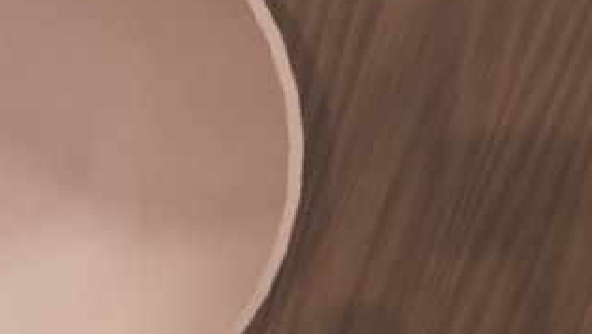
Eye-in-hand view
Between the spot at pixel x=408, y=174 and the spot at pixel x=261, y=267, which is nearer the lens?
the spot at pixel x=261, y=267
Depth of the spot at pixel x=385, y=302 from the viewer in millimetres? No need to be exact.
301 mm
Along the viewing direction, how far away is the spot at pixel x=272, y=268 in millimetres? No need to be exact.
235 mm
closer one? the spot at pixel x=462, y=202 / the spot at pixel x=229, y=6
the spot at pixel x=229, y=6
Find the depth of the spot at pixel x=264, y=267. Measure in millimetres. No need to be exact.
235 mm
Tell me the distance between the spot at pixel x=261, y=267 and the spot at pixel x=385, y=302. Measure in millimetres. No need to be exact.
76 mm
